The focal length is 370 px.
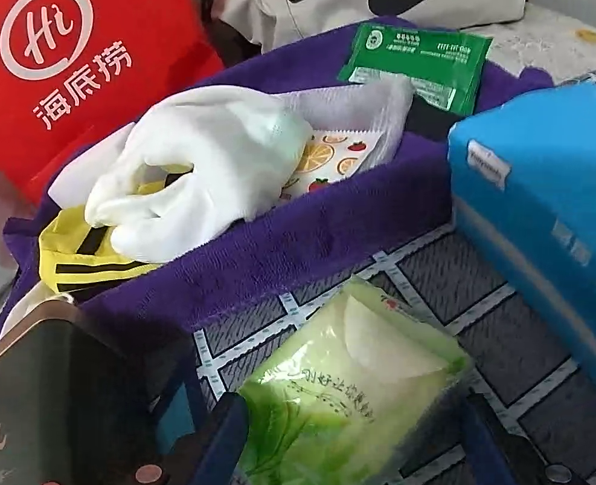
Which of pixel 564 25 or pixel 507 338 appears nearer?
pixel 507 338

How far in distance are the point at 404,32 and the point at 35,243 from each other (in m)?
0.290

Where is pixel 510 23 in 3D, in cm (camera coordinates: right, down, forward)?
(21.6, -25.4, 30.9)

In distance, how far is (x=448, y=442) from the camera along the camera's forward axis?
3.98 inches

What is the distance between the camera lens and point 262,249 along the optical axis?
0.462ft

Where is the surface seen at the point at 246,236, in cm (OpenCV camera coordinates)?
(-1.9, -0.2, 13.6)

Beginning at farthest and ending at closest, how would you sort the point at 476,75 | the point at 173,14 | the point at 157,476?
1. the point at 173,14
2. the point at 476,75
3. the point at 157,476

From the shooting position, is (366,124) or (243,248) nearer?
(243,248)

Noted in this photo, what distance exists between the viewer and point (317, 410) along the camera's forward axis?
0.333 ft

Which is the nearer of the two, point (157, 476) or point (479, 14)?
point (157, 476)

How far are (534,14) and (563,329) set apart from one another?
0.429 m

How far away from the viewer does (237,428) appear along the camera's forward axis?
0.320 feet

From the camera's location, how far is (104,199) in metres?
0.173

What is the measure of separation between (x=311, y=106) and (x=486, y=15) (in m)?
0.244

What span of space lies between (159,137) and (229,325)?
0.093 metres

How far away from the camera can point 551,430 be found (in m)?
0.090

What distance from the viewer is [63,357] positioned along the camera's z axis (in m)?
0.109

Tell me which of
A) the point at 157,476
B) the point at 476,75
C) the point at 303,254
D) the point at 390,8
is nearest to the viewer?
the point at 157,476

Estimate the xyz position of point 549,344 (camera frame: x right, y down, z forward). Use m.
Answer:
(0.091, 0.034, 0.108)

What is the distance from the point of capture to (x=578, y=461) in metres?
0.078

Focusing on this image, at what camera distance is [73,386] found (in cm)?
10.5

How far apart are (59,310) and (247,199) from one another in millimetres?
85

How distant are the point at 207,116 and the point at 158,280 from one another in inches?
3.04
